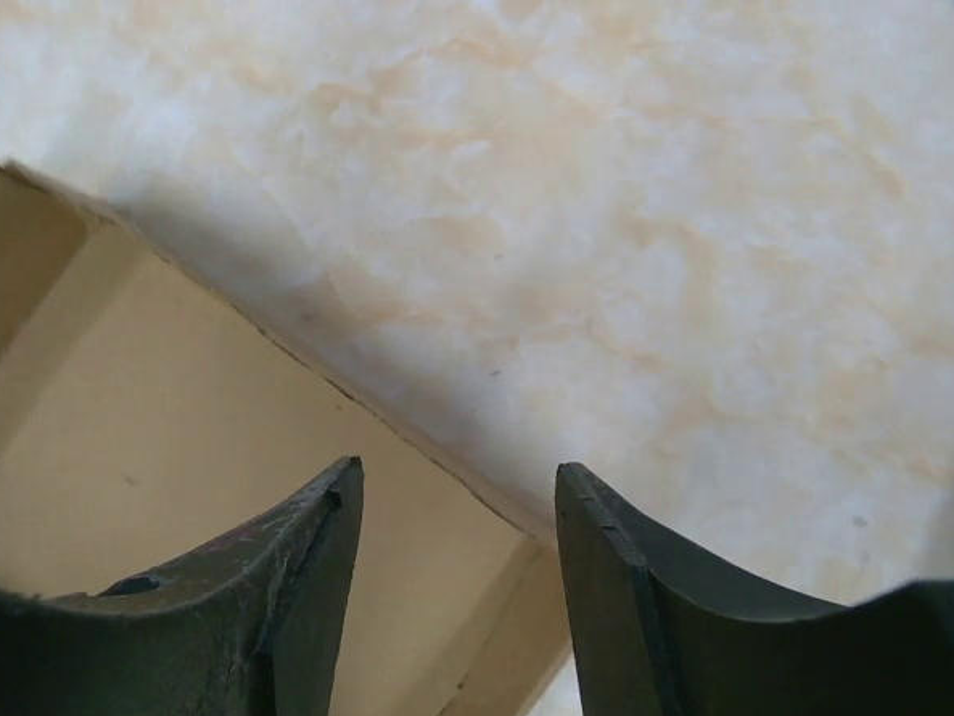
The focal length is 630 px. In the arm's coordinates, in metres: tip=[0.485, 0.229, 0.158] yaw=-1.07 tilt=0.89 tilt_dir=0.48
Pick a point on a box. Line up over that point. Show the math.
Box: pixel (131, 417)
Where the gripper would land: (446, 440)
Offset right in the image ≈ -0.140 m
Offset up in the image ≈ 0.009 m
Image right, in the arm's axes = (cos(yaw), sin(yaw)) = (cos(-1.07), sin(-1.07)) = (0.480, -0.877)
Image up, in the arm's axes = (-sin(yaw), cos(yaw)) = (0.877, 0.480)
Move = offset right × image right + offset up × image up = -0.140 × (0.480, -0.877) + 0.009 × (0.877, 0.480) = (-0.059, 0.127) m
Target = tip + move = (0.485, 0.229) + (-0.059, 0.127) = (0.426, 0.356) m
Length of the move = √((-0.059)² + 0.127²) = 0.140 m
Already lined up (within 0.02 m)? 0.140 ≥ 0.02, so no
